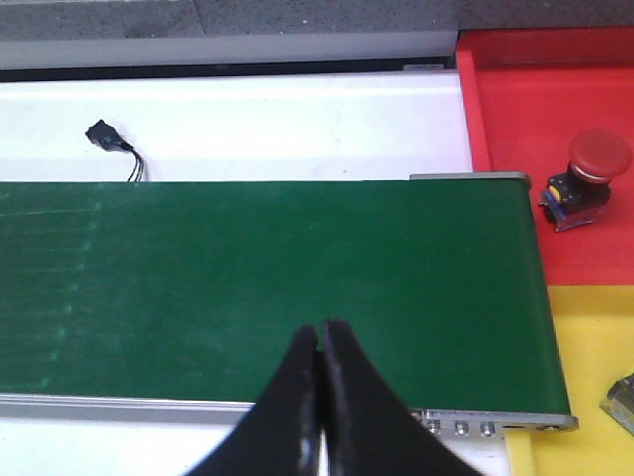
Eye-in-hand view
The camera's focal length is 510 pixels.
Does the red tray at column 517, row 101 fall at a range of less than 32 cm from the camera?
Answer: No
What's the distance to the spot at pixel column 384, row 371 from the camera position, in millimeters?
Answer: Approx. 280 mm
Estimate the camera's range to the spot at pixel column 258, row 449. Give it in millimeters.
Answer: Approx. 69 mm
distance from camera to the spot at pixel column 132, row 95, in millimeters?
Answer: Approx. 492 mm
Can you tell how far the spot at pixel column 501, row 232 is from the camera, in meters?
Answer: Approx. 0.313 m
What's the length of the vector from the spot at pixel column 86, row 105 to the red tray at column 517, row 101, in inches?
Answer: Approx. 15.7 in
